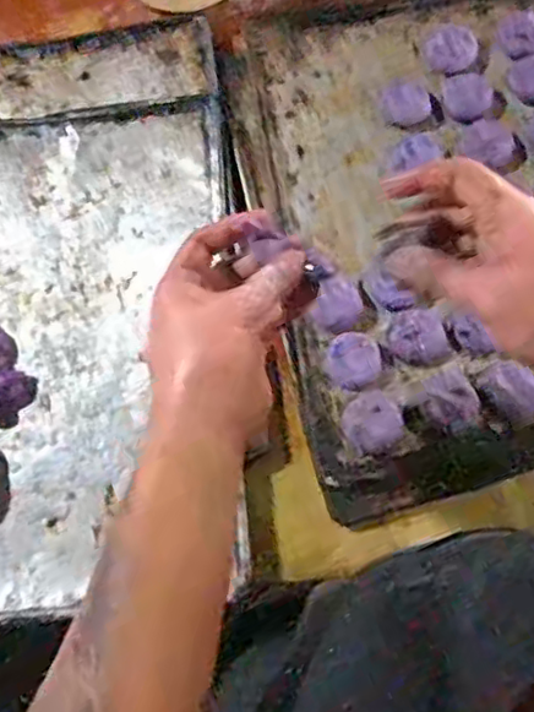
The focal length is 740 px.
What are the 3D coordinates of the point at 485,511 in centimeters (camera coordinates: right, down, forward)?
(17.0, 11.6, 60.0)

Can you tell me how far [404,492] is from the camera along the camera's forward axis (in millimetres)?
605

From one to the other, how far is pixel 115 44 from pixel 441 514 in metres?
0.538

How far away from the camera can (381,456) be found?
608mm

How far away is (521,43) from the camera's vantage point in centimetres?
67.5

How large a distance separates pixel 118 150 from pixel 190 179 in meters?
0.077

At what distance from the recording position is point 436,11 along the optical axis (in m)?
0.686

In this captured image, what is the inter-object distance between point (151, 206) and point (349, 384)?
0.795 feet

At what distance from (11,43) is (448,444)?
1.910ft

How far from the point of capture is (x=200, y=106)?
2.218 ft

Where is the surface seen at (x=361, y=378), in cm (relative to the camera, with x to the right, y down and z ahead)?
(7.8, 1.5, 61.4)

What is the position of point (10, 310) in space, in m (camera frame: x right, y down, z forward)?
(-0.226, -0.043, 0.653)

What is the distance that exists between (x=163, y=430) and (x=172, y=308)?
0.230ft

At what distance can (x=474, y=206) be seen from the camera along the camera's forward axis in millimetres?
391

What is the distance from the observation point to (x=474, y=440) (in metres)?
0.606

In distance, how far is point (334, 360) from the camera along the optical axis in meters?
0.615

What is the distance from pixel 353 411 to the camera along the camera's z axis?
61.1cm

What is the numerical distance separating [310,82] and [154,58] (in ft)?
0.525
